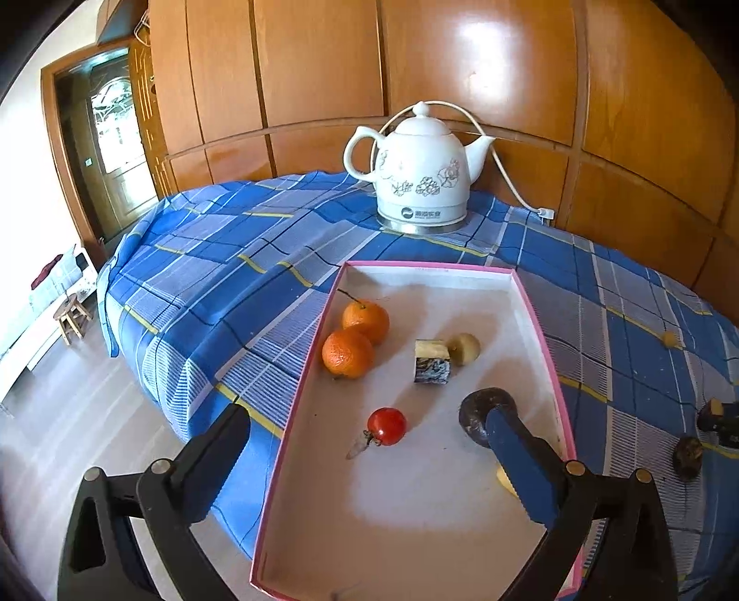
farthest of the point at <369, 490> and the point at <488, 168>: the point at <488, 168>
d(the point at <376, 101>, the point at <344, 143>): 138 mm
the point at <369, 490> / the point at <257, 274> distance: 293 mm
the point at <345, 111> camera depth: 512 mm
